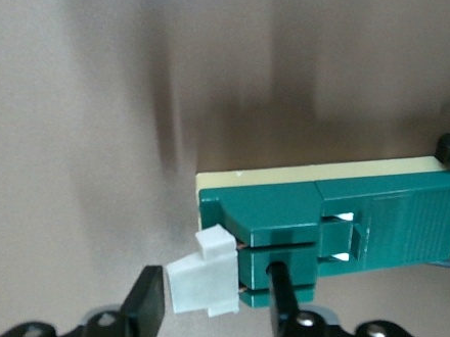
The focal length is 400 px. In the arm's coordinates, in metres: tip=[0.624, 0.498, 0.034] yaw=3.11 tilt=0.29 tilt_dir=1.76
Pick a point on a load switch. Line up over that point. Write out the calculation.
Load switch: at (354, 224)
Where the gripper would land: (207, 296)
Error right in the image ~ 0.064 m
Error up in the image ~ 0.024 m
Image right, in the arm's axes = (cos(yaw), sin(yaw)) = (cos(3.11), sin(3.11)) = (-1.000, 0.032)
Image up, in the arm's axes = (-sin(yaw), cos(yaw)) = (-0.032, -1.000)
Move = error right * image right + error up * image up = 0.064 * (-1.000, 0.032) + 0.024 * (-0.032, -1.000) = (-0.065, -0.022) m
New position = tip + move = (0.624, 0.498) + (-0.065, -0.022) = (0.559, 0.476) m
Distance to move = sqrt((-0.065)**2 + (-0.022)**2) = 0.069 m
Lined up to begin with (within 0.02 m)? 0.069 >= 0.02, so no
